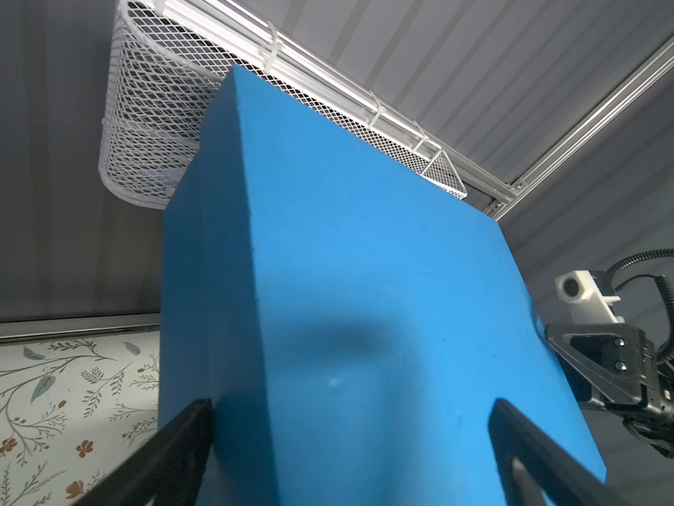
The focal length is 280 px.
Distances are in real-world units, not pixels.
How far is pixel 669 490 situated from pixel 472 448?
752mm

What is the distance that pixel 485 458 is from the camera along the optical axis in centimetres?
12.8

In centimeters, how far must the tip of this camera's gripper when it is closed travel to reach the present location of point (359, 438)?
1.2

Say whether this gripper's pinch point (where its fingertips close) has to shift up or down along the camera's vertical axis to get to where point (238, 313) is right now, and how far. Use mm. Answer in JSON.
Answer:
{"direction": "up", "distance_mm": 31}

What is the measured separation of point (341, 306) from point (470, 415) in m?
0.085

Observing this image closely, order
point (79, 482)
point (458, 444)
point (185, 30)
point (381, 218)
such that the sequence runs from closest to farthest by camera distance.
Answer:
point (458, 444)
point (381, 218)
point (185, 30)
point (79, 482)

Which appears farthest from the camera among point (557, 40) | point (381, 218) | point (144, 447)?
point (557, 40)

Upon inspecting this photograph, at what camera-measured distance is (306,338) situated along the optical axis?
99 millimetres

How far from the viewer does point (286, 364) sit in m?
0.091

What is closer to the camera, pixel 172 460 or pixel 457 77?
pixel 172 460

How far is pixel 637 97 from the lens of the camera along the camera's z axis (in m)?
0.549

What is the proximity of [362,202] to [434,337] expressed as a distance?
0.076 m

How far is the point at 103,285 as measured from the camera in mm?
438

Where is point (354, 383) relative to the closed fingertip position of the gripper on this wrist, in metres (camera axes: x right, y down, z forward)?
(0.003, -0.004, 0.011)

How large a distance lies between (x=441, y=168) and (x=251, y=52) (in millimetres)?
314

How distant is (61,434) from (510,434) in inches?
20.23

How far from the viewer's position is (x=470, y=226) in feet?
0.852

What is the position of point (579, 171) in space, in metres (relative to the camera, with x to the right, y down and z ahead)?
(0.551, -0.172, 0.617)

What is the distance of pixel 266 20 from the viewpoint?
0.860 ft

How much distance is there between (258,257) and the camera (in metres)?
0.097

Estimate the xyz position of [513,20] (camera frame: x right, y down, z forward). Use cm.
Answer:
(22.8, -28.0, 35.3)

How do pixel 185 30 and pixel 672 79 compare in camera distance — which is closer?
pixel 185 30

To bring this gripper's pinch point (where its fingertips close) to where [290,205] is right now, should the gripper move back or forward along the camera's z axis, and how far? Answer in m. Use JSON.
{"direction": "forward", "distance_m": 0.021}

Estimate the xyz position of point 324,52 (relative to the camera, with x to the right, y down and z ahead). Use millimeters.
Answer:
(-13, -201, 303)

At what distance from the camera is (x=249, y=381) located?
0.294ft

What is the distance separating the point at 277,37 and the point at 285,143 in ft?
0.599

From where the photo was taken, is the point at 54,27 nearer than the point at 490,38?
Yes
